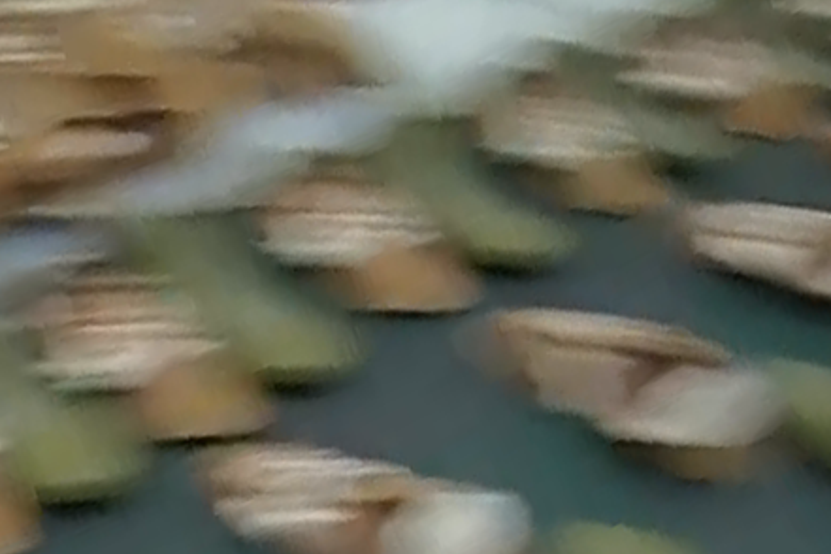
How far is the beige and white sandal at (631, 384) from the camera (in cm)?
106.9
